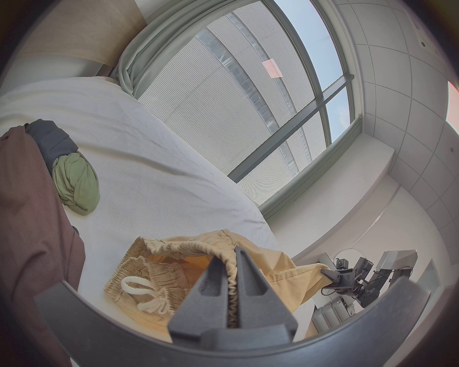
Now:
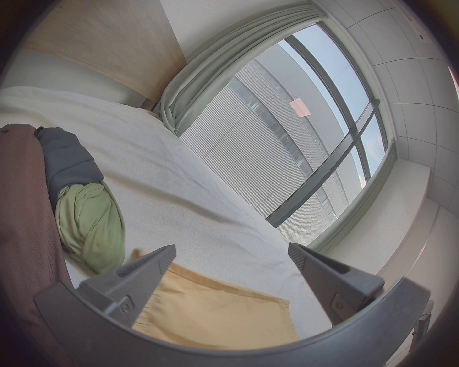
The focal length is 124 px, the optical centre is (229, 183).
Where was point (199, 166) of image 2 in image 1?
[158, 127]
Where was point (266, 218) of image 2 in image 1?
[228, 174]
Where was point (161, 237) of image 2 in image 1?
[124, 185]
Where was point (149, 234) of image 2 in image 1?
[115, 183]
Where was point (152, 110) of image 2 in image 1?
[109, 75]
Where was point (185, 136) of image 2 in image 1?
[143, 97]
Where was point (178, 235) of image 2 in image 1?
[137, 183]
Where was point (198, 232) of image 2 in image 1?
[154, 181]
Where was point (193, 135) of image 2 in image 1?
[152, 95]
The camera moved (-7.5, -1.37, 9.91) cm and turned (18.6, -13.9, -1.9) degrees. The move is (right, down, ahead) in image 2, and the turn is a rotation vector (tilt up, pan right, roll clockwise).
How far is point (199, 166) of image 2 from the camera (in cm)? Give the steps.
Same point in image 1: (158, 127)
Lens distortion: too large to triangulate
Depth: about 79.9 cm
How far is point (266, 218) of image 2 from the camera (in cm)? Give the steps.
Same point in image 1: (228, 174)
Lens distortion: small
With the camera's turn undone = (228, 174) rotated by (-18.6, 13.9, 1.9) degrees = (259, 216)
Shift in x = 259 - 266 = -7 px, too small to triangulate
Depth: about 139.1 cm
